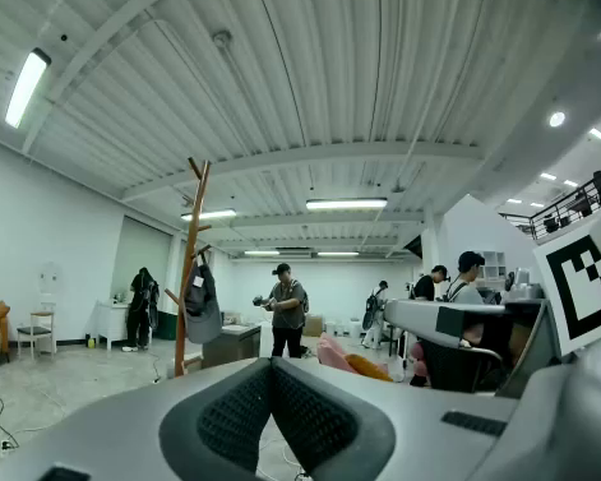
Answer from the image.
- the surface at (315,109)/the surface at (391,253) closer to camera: surface at (315,109)
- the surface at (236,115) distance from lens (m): 2.1
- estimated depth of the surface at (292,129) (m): 2.4
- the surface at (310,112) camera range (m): 2.2
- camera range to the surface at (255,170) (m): 2.8
